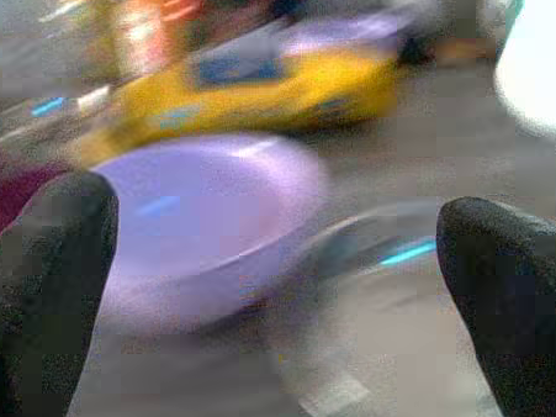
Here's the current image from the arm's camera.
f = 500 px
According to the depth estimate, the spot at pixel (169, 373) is 0.232 m from the camera.
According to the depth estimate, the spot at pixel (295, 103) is 0.434 m from the camera.
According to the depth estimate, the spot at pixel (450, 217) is 0.100 m from the camera.
